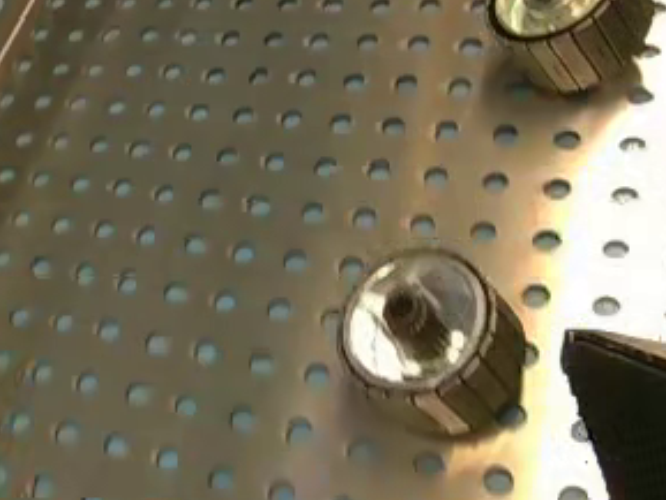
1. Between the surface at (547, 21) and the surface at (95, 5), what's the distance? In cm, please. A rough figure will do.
About 18 centimetres, straight-line.
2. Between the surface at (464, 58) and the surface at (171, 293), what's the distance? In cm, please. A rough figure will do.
About 12 centimetres, straight-line.
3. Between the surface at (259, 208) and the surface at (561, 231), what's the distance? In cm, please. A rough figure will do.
About 9 centimetres, straight-line.
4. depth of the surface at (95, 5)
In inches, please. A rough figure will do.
About 14 inches.
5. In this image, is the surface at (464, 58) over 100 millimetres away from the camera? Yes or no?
Yes
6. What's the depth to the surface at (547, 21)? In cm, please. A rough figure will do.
Roughly 27 centimetres from the viewpoint.
